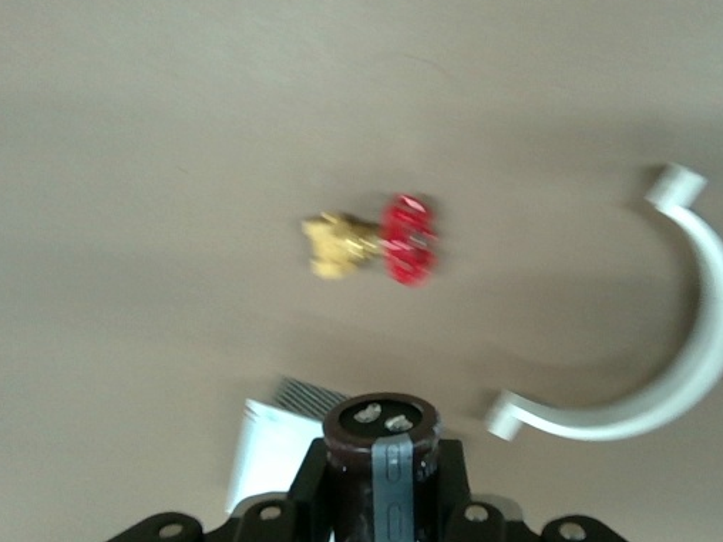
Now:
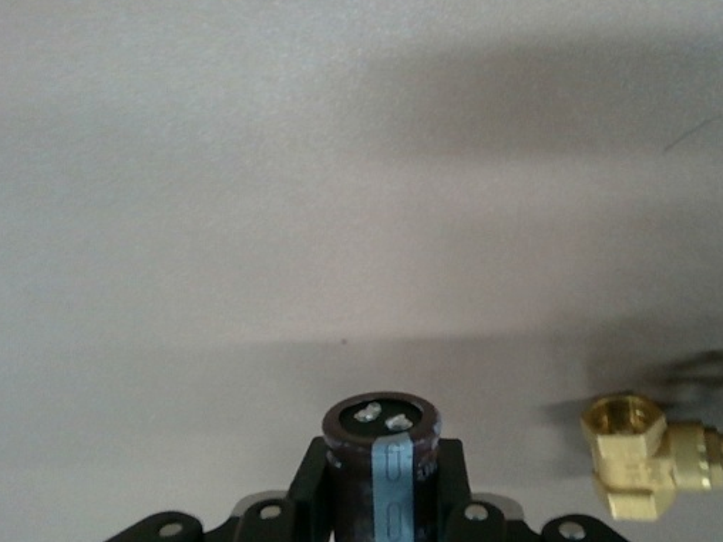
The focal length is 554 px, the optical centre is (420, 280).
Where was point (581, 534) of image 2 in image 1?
on the gripper
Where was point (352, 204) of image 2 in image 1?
[186, 87]
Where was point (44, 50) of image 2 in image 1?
out of view
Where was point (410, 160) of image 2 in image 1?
[218, 65]
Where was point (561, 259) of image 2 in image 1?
[297, 130]
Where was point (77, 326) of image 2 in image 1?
[21, 147]
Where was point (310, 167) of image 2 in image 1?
[164, 63]
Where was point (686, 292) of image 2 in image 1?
[363, 155]
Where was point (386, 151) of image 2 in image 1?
[205, 58]
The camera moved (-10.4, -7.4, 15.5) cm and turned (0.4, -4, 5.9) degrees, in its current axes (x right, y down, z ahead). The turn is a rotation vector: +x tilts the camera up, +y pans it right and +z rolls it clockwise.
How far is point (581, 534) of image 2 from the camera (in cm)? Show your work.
Match in image 1: it moves with the camera, so can't triangulate
Depth ~ 10.8 cm
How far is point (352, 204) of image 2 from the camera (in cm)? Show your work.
Match in image 1: (186, 87)
Lens distortion: small
Without the rotation = (186, 87) rotated by (-0.4, 4, -5.9) degrees = (213, 119)
Disparity in x = 213 - 352 = -139 px
Pixels from centre = 213 - 420 = -207 px
Depth = (focal length * move right - pixels from centre * move ahead) / disparity = (554 * (-10.4) - (-207) * 15.5) / (-139) = (-5761.6 - (-3208.5)) / (-139) = -2553.1 / (-139) = 18.4 cm
